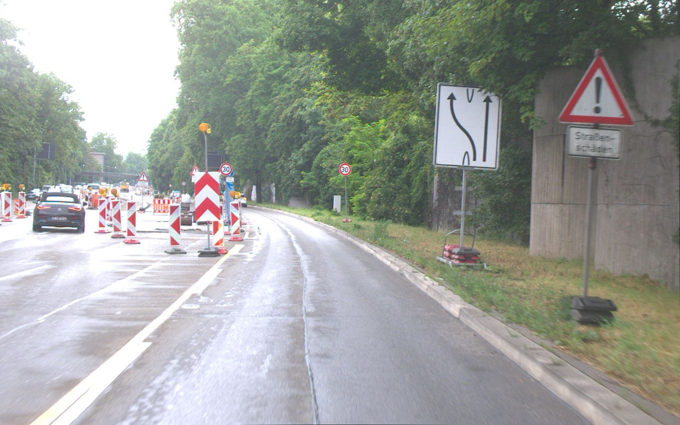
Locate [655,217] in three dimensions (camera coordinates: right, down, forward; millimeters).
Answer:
(5702, 160, 21777)

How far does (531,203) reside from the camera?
32.6 m

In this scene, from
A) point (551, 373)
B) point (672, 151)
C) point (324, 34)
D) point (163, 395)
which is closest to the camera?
point (163, 395)

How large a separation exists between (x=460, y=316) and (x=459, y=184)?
30.6m

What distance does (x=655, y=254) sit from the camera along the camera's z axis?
71.4ft

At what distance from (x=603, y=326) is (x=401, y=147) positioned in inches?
1985

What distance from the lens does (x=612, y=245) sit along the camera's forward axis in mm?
23051

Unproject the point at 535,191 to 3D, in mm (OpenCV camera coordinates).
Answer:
(5357, -455, 32867)

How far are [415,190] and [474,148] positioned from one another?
37680 mm

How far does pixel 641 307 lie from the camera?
1592 cm

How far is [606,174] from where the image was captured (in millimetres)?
25715

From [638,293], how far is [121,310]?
7313 millimetres

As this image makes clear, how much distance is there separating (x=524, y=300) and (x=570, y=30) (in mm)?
8176

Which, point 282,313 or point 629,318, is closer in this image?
point 629,318

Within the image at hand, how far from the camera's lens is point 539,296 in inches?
648

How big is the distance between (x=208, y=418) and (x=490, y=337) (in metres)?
5.42

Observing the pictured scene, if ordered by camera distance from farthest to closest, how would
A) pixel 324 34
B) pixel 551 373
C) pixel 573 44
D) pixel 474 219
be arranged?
pixel 324 34 > pixel 474 219 > pixel 573 44 > pixel 551 373

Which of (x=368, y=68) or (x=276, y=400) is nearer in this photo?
(x=276, y=400)

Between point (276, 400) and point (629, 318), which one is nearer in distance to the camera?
point (276, 400)

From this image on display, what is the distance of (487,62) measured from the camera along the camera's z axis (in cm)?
2133

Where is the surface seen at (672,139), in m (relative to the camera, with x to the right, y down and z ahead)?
(5.92, -1.21, 21.48)

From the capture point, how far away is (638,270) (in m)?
22.1

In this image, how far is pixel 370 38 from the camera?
47.5 meters
